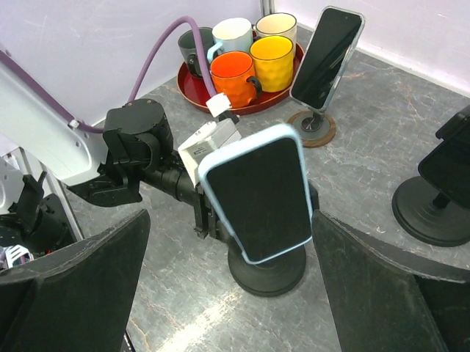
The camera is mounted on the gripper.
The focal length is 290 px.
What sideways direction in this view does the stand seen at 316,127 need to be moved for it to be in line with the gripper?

left

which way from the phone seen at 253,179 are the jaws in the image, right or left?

left

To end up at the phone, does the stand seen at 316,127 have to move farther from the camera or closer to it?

closer

